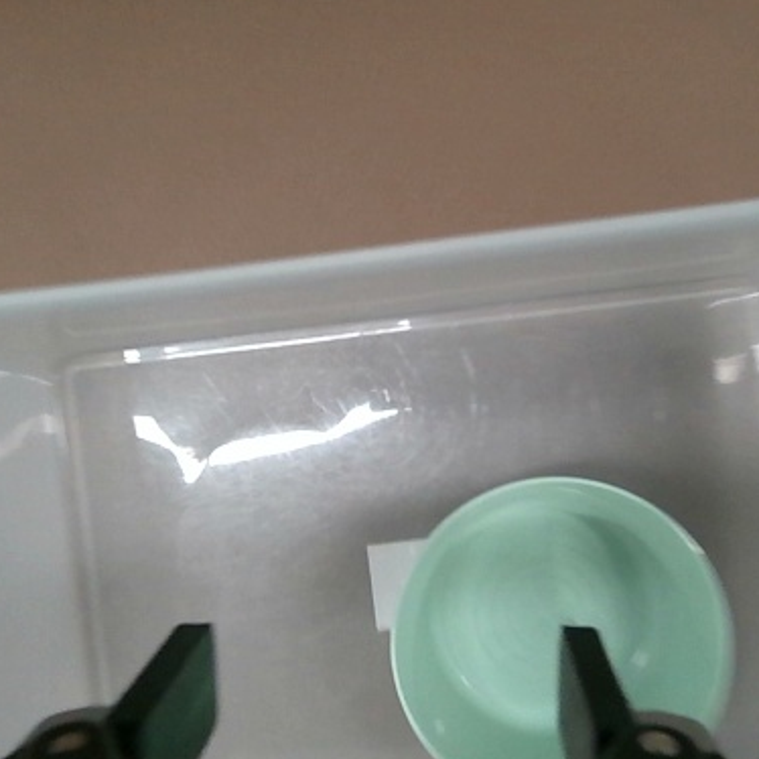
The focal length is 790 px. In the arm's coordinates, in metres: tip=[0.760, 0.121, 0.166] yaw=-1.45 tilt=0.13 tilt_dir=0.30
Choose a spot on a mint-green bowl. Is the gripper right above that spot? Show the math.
Mint-green bowl: pixel (542, 555)
Where the gripper would land: (416, 574)
Error right in the picture ≈ 0.050 m
Error up in the picture ≈ 0.001 m
Picture right, in the arm's axes = (cos(yaw), sin(yaw)) = (cos(-1.45), sin(-1.45)) = (0.121, -0.993)
Picture up, in the arm's axes = (-sin(yaw), cos(yaw)) = (0.993, 0.121)
Move = error right × picture right + error up × picture up = 0.050 × (0.121, -0.993) + 0.001 × (0.993, 0.121) = (0.007, -0.050) m
New position = tip + move = (0.760, 0.121) + (0.007, -0.050) = (0.767, 0.071) m
Distance to move = √(0.007² + (-0.050)²) = 0.050 m
Lined up (within 0.02 m)? 0.050 ≥ 0.02, so no
